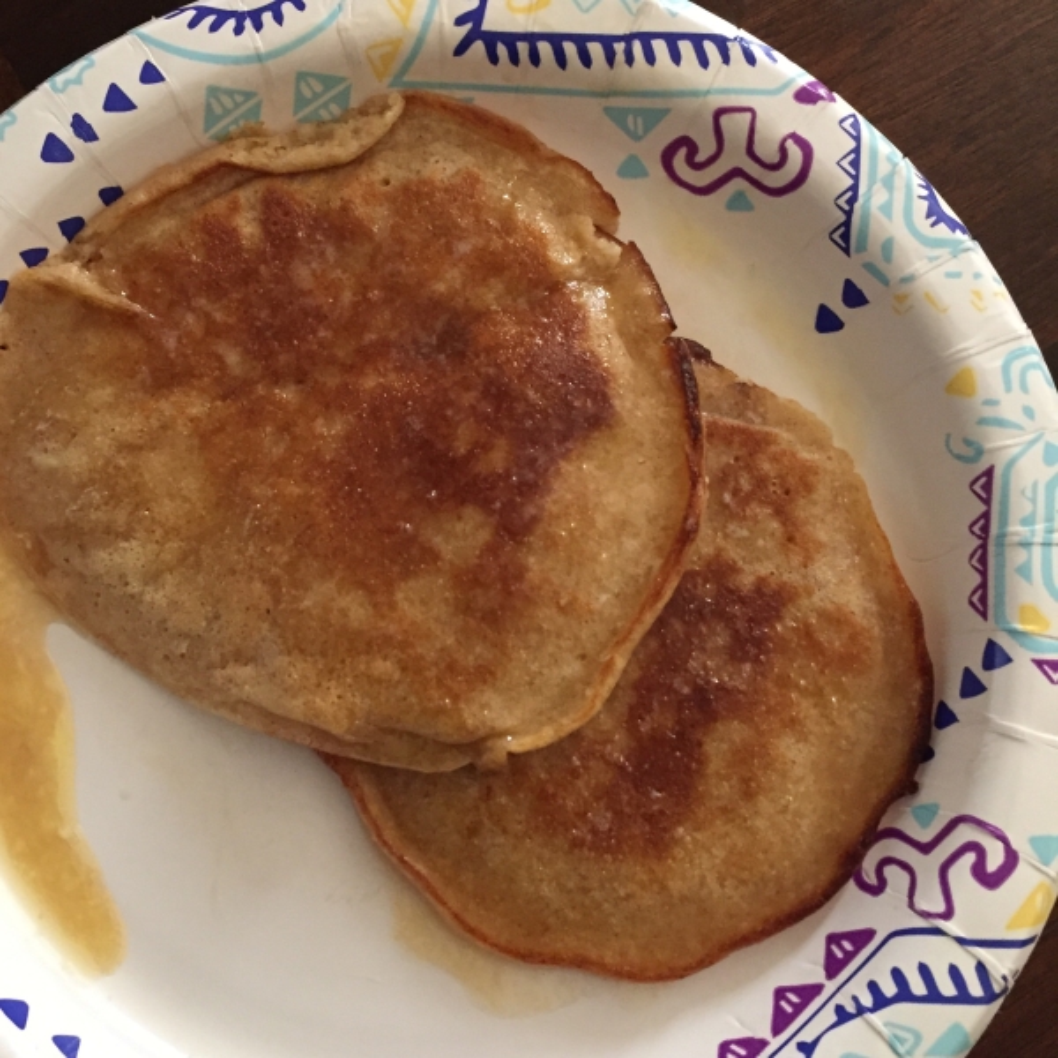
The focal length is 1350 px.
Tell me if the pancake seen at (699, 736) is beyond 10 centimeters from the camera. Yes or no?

yes

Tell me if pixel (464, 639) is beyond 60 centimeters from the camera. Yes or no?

no

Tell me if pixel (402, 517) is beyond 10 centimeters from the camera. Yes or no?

yes

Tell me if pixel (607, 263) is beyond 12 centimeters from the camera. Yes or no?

yes

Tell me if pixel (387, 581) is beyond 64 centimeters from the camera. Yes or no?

no

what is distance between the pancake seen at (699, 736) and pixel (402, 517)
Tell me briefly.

The actual distance between the pancake seen at (699, 736) and pixel (402, 517) is close to 0.075 meters.

